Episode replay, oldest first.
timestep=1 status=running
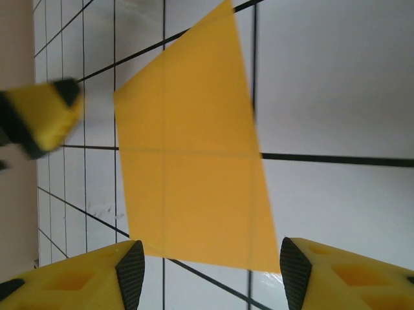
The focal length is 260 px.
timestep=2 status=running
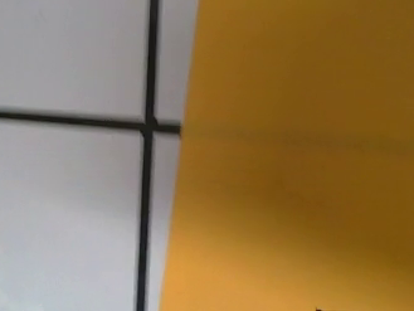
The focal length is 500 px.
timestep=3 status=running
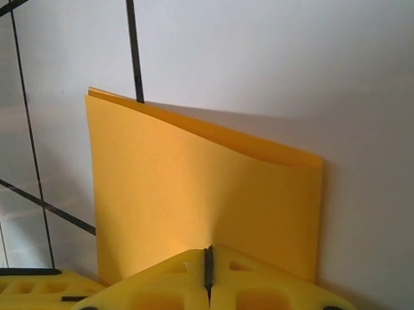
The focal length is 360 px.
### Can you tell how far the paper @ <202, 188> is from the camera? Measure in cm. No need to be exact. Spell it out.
nine centimetres

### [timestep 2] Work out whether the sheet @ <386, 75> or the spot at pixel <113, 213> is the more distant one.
the spot at pixel <113, 213>

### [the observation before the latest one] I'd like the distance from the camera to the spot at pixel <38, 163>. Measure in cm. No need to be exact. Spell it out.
sixteen centimetres

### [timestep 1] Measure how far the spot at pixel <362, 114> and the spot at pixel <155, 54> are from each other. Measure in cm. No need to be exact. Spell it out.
nineteen centimetres

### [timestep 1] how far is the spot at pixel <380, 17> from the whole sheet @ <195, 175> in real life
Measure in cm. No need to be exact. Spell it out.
fifteen centimetres

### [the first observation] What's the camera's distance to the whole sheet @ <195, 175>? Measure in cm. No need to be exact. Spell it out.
twenty-one centimetres

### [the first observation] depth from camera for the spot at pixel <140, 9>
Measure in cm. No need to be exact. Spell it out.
twenty-six centimetres

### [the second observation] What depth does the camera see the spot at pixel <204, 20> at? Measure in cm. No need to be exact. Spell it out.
thirteen centimetres

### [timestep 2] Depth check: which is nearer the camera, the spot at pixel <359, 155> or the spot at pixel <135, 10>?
the spot at pixel <359, 155>

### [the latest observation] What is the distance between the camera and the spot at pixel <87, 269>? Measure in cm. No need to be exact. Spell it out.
sixteen centimetres

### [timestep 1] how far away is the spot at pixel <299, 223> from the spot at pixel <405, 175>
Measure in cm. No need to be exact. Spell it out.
six centimetres

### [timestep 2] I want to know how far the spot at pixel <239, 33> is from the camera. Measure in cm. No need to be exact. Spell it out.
thirteen centimetres

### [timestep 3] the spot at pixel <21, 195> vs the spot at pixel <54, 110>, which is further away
the spot at pixel <21, 195>

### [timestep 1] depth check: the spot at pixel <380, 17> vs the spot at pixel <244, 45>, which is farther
the spot at pixel <244, 45>

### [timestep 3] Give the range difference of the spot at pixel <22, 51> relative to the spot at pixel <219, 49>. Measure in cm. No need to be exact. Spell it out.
nine centimetres

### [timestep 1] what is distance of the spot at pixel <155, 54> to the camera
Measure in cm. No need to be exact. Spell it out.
twenty-four centimetres

